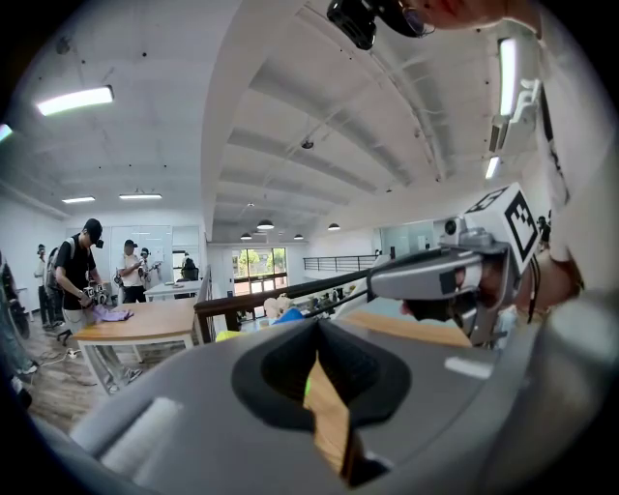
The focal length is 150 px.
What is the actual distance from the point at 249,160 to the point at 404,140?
3886mm

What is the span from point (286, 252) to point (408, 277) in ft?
23.186

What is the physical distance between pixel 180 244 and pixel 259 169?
3.584 metres

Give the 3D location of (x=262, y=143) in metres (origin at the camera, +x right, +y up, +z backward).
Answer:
(-1.174, 2.358, -2.782)

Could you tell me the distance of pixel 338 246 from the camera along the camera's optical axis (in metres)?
7.044

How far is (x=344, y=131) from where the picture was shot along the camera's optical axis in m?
2.426

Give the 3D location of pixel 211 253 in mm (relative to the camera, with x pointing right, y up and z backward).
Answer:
(-4858, -282, -6034)

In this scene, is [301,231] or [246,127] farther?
[301,231]

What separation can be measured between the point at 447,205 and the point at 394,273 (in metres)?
6.255

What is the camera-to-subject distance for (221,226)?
20.087 ft

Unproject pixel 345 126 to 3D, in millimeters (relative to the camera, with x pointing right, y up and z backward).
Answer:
(624, 2449, -2398)

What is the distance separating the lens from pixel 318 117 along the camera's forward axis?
6.566 ft

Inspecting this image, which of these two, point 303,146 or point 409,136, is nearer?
point 303,146

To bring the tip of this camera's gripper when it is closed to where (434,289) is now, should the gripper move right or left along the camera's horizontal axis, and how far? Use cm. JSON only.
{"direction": "right", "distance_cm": 9.2}

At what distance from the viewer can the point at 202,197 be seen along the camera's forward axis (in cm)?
182.3

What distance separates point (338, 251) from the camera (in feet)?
23.137

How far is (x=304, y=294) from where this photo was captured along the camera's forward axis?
1006 mm

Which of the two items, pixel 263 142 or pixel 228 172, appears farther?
pixel 228 172

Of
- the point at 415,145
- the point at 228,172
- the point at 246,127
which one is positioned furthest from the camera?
the point at 228,172

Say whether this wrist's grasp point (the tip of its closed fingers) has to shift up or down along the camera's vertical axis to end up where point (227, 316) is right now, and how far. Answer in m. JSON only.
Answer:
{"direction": "down", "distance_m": 0.316}

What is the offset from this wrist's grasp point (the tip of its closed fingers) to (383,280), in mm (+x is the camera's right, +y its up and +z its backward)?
(54, 23, -14)

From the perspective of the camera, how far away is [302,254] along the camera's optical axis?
730.6 cm

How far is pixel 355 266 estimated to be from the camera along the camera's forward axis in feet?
22.267

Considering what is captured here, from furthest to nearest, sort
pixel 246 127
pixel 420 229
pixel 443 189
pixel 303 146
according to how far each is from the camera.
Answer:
pixel 420 229, pixel 443 189, pixel 246 127, pixel 303 146

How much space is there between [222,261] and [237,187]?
3.788 m

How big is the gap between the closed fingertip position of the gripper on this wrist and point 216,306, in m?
0.776

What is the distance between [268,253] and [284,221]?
1.746m
